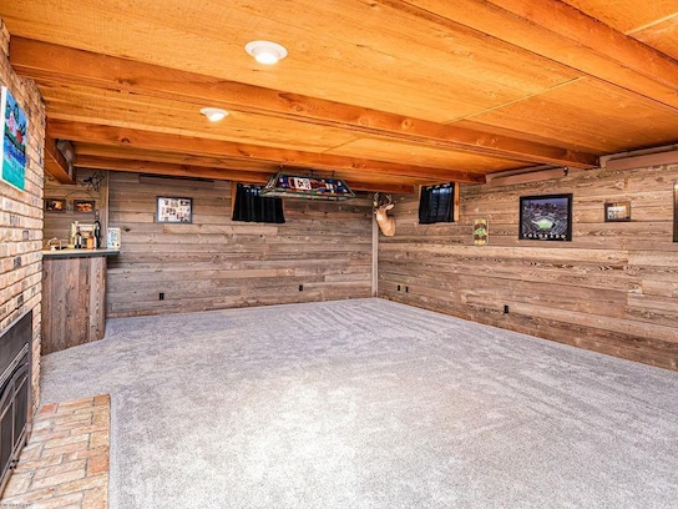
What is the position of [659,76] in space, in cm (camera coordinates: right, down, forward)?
(173, -96, 217)

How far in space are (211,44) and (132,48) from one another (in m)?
0.46

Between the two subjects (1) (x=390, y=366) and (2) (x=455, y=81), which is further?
(1) (x=390, y=366)

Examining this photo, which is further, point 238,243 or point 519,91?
point 238,243

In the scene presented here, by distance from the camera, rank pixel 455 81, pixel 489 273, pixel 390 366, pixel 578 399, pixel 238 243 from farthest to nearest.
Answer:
pixel 238 243, pixel 489 273, pixel 390 366, pixel 578 399, pixel 455 81

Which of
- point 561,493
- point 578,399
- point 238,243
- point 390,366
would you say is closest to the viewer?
point 561,493

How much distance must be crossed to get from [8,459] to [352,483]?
1763 mm

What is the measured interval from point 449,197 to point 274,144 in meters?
3.47

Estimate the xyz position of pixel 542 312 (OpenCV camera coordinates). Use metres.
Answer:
(2.72, 0.77, 5.42)

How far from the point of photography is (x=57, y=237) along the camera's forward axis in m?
6.38

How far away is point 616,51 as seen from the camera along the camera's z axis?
6.47 ft

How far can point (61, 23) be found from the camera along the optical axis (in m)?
2.11

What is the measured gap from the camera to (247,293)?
25.5 ft

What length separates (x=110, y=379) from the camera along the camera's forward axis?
379cm

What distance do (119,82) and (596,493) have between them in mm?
3477

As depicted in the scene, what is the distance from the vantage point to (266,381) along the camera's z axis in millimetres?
3743

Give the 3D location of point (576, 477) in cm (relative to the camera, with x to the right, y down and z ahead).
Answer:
(130, 122, 221)

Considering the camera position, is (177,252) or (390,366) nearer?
(390,366)

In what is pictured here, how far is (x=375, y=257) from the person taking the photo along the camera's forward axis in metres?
9.02

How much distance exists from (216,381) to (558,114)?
3676 mm

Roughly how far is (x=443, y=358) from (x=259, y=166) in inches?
147

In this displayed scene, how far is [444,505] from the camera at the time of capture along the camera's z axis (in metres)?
1.99

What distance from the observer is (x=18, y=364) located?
2.37 m
